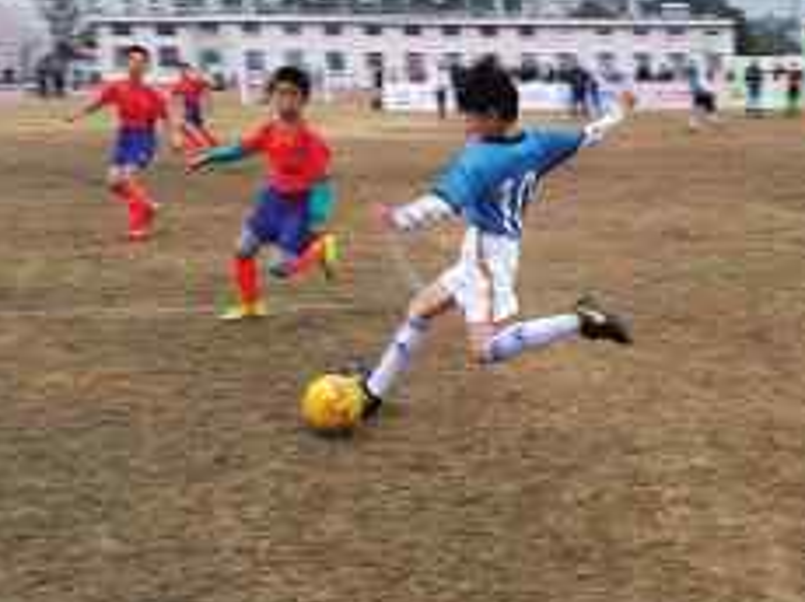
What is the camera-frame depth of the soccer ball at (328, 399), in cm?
641.0
